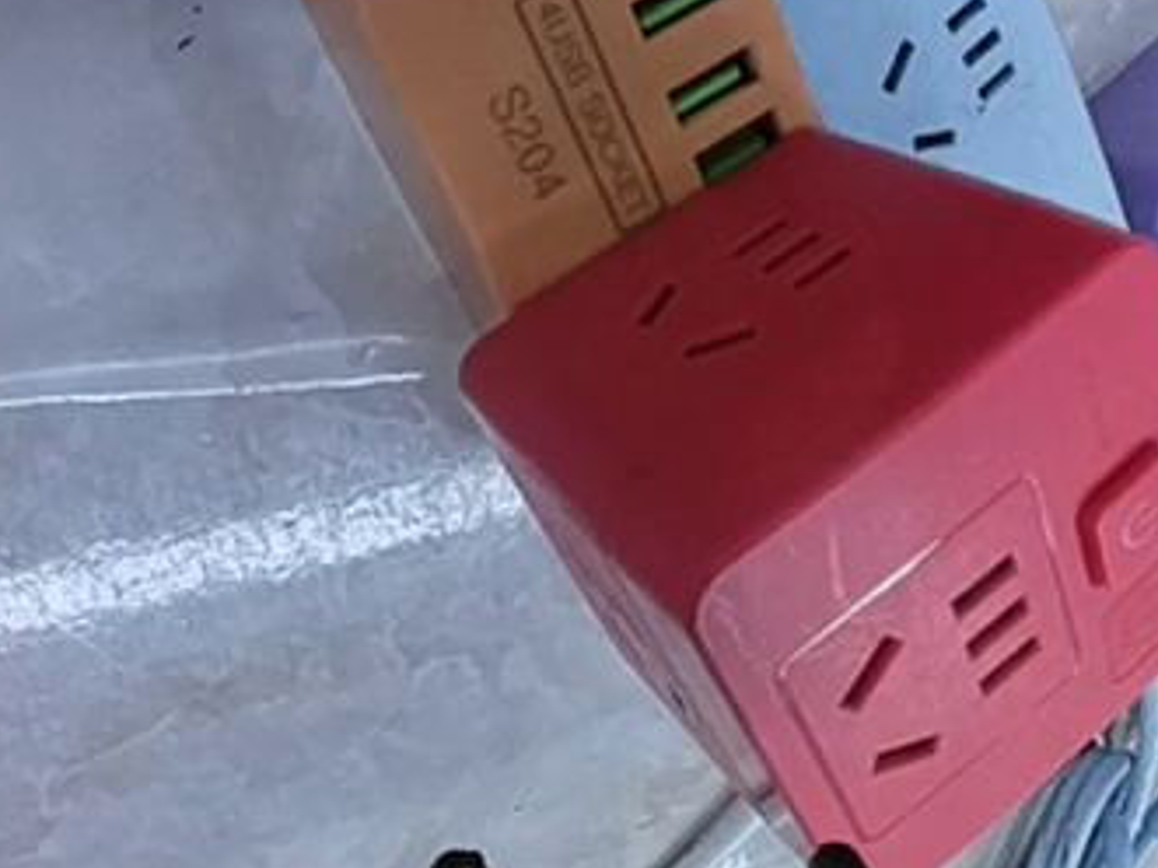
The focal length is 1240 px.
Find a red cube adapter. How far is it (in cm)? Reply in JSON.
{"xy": [855, 439], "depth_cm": 10.5}
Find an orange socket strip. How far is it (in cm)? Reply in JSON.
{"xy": [544, 12], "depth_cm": 14.0}
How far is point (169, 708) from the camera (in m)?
0.179
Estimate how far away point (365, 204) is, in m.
0.170
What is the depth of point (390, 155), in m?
0.161
